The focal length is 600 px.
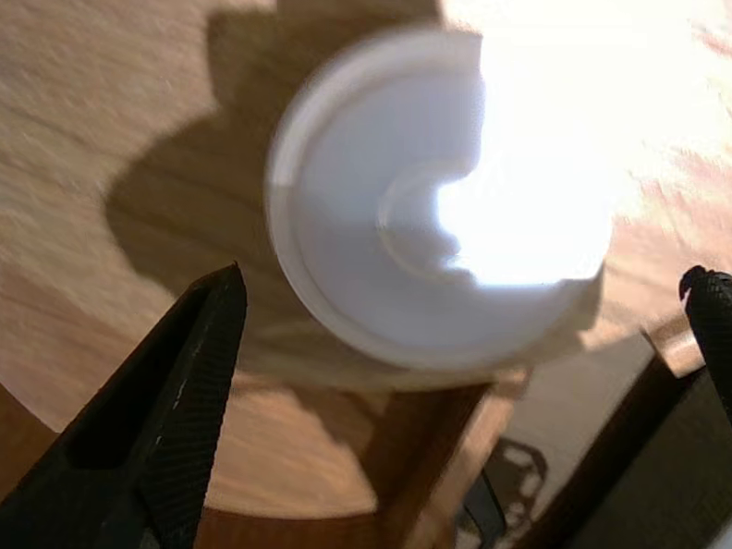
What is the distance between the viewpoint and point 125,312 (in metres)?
0.201

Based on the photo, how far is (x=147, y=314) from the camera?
200 millimetres

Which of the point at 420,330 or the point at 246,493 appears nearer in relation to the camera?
the point at 420,330

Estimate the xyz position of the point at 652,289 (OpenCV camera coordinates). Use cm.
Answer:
(8.9, 0.5, 18.0)

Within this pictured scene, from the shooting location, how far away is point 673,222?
0.174 meters

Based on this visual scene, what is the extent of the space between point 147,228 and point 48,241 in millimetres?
33

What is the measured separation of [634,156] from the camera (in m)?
0.170

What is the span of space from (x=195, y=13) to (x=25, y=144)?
0.067 metres

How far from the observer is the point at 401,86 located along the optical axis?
16.4cm

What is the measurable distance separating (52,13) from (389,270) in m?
0.120

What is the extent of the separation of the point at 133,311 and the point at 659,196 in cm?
17.0

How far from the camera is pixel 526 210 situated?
0.551 feet

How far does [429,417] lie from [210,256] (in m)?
0.191

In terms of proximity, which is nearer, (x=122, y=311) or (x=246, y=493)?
(x=122, y=311)

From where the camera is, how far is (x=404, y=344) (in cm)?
18.0

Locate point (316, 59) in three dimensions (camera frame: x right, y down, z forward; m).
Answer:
(-0.014, -0.061, 0.172)

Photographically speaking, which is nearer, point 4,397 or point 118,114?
point 118,114

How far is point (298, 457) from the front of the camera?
354 millimetres

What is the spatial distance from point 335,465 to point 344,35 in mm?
259

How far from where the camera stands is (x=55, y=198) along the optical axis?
191mm

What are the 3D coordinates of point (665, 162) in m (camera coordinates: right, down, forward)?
(0.088, -0.033, 0.169)
